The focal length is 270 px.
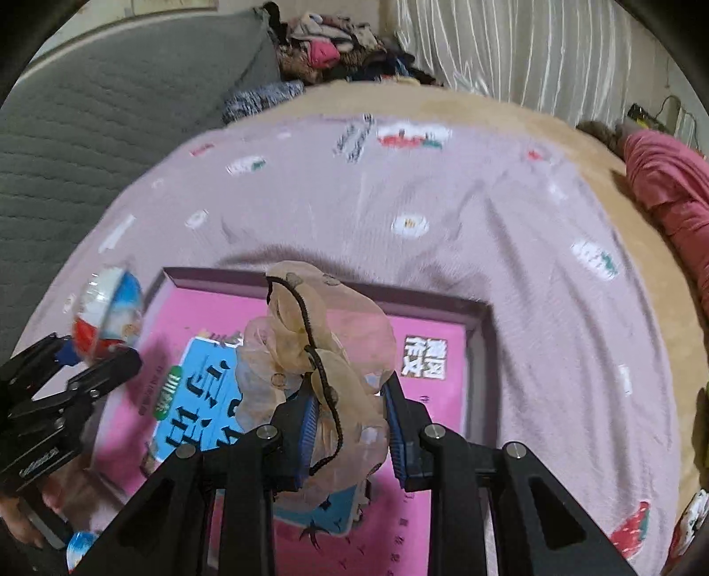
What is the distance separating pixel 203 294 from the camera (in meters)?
0.24

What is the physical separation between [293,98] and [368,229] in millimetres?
1018

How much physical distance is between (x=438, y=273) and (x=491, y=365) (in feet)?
0.31

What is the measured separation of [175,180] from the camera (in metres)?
0.41

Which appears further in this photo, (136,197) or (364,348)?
(136,197)

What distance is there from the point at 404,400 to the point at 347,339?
31 mm

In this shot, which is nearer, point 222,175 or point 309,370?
point 309,370

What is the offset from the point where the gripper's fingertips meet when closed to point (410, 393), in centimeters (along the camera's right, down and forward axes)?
(3.8, 2.0, 4.7)

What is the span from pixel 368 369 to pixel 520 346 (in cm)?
15.0

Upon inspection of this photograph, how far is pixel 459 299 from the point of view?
0.628ft

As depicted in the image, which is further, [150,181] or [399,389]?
[150,181]

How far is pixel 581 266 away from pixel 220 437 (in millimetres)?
383

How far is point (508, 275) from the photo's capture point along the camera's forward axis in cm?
21.8

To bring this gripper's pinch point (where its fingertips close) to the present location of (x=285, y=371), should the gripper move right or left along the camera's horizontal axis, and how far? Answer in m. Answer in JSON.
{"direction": "left", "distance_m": 0.029}

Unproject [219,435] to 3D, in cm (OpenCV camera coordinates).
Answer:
(-9.7, 9.2, 16.7)

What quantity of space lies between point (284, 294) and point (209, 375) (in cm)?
13.4

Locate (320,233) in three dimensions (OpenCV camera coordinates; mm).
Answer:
(-31, -76, 262)

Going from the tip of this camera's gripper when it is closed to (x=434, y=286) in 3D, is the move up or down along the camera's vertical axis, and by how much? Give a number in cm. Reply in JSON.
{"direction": "up", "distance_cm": 5.6}

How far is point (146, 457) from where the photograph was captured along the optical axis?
15.3 cm

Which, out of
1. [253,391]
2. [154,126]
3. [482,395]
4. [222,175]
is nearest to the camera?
[253,391]

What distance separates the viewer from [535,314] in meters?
0.20

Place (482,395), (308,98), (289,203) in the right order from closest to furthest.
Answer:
(482,395) → (289,203) → (308,98)

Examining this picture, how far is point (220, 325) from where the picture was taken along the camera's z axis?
8.65 inches

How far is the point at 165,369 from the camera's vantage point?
0.654 ft

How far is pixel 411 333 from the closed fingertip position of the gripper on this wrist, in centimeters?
8.6

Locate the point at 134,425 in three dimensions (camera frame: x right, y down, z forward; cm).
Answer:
(-19.4, 10.3, 16.8)

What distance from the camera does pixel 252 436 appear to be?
0.07m
